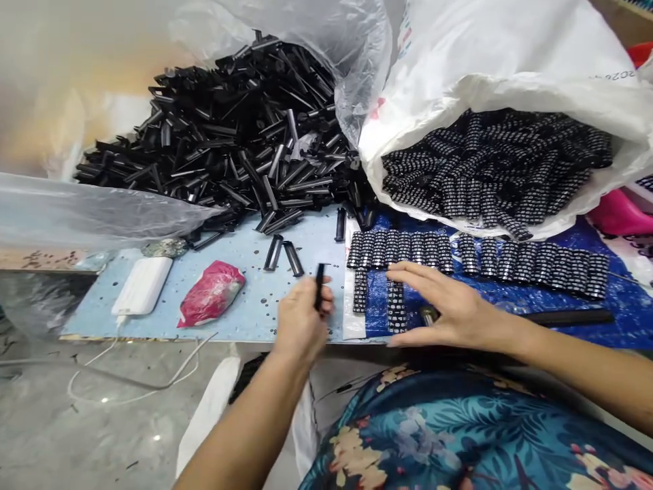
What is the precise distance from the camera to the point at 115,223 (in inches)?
17.27

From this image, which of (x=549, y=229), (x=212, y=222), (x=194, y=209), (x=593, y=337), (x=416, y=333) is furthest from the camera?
(x=212, y=222)

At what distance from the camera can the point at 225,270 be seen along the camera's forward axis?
15.71 inches

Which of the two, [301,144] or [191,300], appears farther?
[301,144]

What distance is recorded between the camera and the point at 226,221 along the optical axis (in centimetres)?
49.1

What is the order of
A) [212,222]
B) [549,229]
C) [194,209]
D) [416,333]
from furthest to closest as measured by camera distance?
[212,222]
[194,209]
[549,229]
[416,333]

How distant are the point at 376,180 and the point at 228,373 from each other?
541mm

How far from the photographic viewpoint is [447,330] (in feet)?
0.722

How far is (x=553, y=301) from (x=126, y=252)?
88.2 centimetres

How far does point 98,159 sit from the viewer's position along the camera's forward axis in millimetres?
544

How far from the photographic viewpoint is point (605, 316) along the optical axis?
0.282 m

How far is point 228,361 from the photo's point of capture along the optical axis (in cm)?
43.2

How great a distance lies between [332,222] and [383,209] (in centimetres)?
11.6

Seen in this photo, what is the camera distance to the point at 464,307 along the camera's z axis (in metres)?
0.207

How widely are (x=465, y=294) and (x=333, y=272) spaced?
0.225m

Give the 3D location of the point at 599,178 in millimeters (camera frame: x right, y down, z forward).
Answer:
(453, -147, 323)

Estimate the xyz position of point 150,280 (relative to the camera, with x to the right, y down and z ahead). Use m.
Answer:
(-0.353, 0.094, 0.449)

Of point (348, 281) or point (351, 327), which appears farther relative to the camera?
point (348, 281)

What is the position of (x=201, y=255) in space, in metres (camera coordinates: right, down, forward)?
(-0.281, 0.031, 0.498)

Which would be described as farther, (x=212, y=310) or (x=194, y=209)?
(x=194, y=209)

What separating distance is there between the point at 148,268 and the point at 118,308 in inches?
4.12

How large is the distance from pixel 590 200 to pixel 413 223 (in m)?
0.247

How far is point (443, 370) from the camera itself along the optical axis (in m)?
0.312
